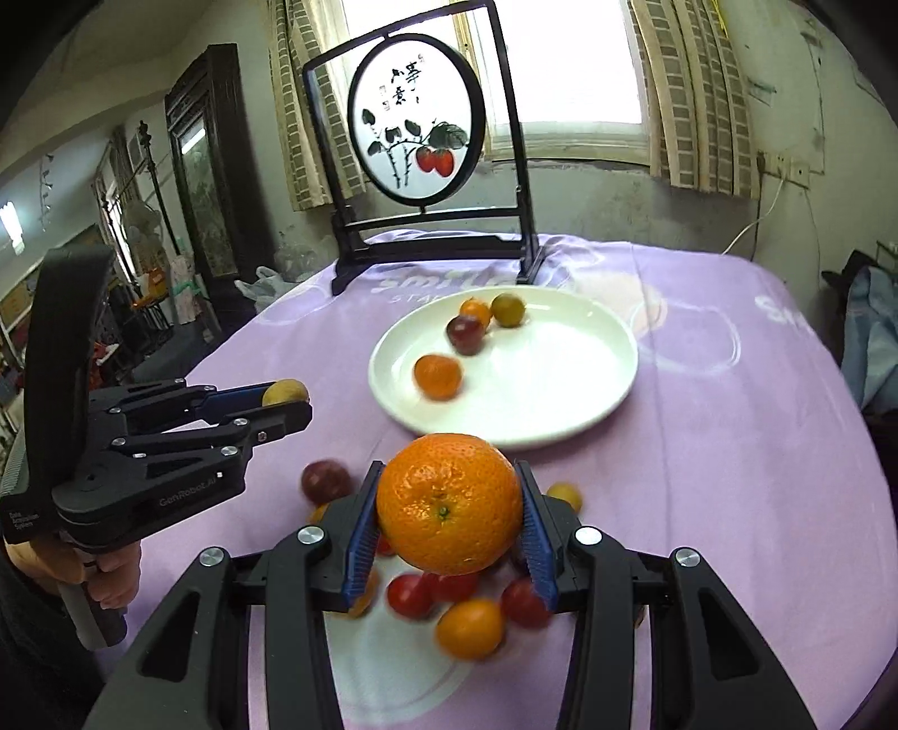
- With the gripper opened to 0.085 m, will the orange @ 450,510 fit between the fingers? Return a boolean.
= true
- depth from camera for the red tomato @ 522,607
I need it in meters.
= 0.150
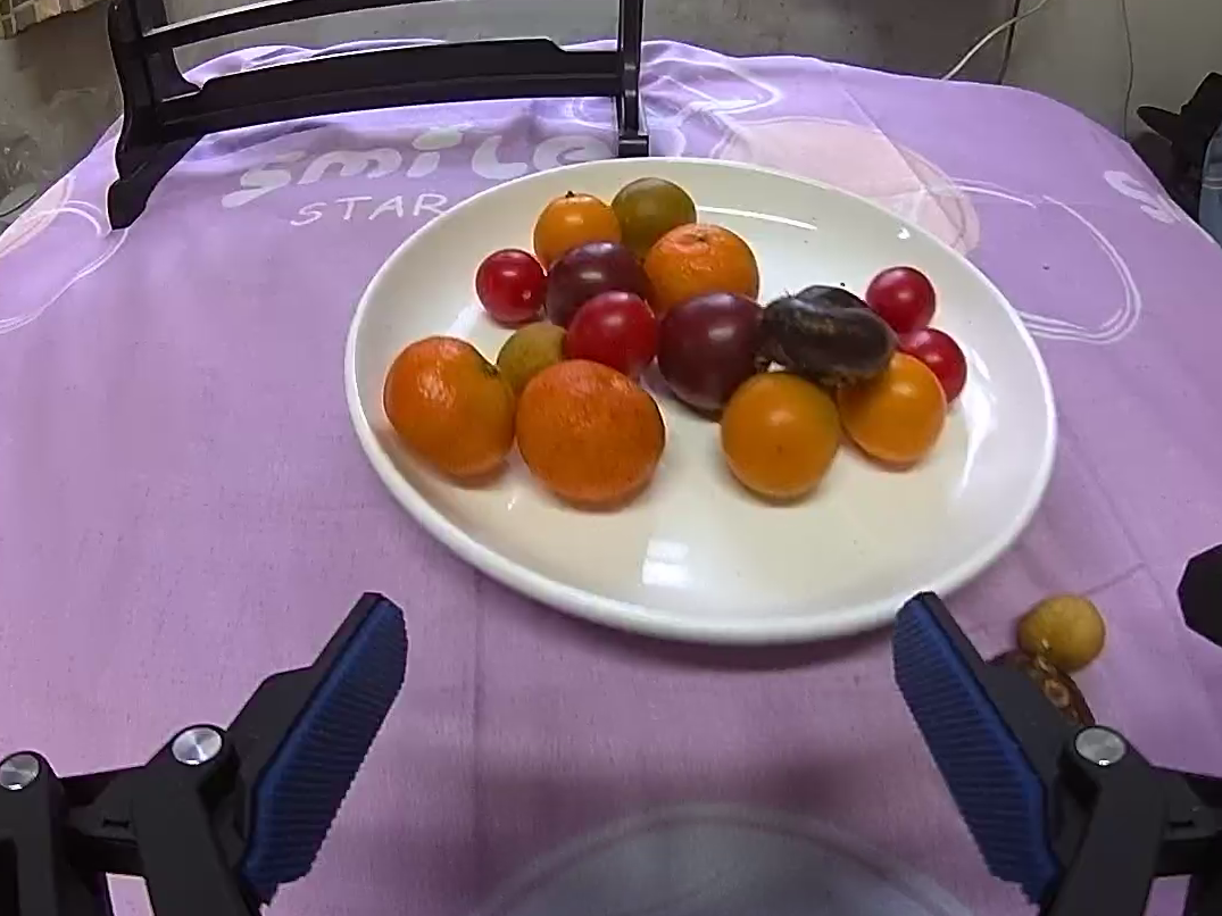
- With the gripper opened to 0.026 m, will the small orange fruit @ 446,402 fit between the fingers? Return a boolean.
= false
- depth from camera for the white oval plate
I need it in meters.
= 0.204
